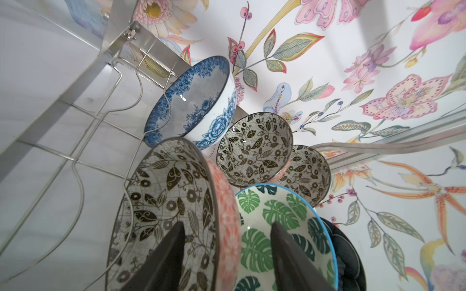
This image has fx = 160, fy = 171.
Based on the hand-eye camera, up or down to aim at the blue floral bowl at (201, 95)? Up
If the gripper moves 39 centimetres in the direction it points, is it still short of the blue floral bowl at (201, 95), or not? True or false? False
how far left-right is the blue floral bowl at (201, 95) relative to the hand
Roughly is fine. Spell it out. Three centimetres to the left
